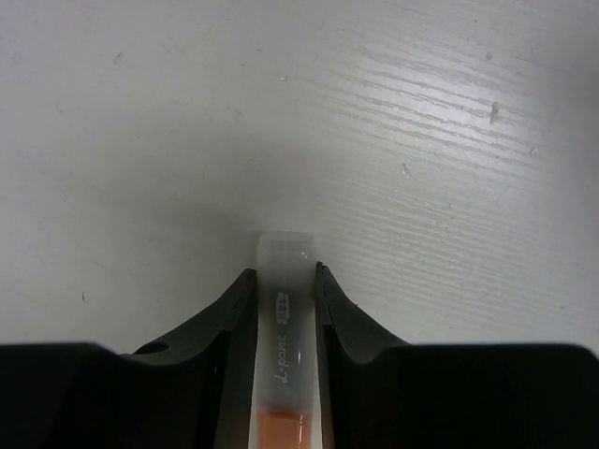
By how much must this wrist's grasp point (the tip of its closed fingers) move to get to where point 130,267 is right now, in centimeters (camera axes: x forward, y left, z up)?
(0.7, 6.7, 0.2)

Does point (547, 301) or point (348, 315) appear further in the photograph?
point (547, 301)

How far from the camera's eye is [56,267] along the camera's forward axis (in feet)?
0.519

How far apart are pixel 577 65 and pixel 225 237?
144mm

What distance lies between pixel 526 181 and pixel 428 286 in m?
0.054

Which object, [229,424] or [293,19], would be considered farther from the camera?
[293,19]

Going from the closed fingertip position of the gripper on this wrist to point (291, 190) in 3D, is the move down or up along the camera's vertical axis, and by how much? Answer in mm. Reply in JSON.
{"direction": "up", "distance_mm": 34}

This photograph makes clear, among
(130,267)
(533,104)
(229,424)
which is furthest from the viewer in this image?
(130,267)

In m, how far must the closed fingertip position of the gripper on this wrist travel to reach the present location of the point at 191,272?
0.041

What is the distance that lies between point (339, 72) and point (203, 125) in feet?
0.181

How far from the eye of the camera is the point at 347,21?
0.132 metres

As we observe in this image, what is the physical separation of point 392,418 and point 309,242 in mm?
114

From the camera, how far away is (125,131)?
14.5 centimetres

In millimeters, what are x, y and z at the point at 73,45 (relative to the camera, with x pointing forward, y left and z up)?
(140, 87, 70)

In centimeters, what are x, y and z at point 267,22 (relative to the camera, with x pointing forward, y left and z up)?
(13.4, 1.2, 7.5)

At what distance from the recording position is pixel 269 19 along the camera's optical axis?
134 mm

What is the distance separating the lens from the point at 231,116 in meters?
0.141

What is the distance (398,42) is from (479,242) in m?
0.081

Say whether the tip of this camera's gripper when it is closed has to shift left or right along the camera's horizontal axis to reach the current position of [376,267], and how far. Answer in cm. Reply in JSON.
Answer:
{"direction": "right", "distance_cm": 3.5}

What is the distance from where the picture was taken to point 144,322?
16.0 cm

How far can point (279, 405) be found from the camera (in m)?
0.146

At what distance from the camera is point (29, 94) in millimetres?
145

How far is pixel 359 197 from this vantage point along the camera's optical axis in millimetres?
144

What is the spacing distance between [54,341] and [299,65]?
0.162m

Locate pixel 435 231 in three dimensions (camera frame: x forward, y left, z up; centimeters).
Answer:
(14.4, -5.2, -0.2)

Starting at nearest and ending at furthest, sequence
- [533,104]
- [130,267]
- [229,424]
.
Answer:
[229,424], [533,104], [130,267]

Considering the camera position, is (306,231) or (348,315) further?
(306,231)
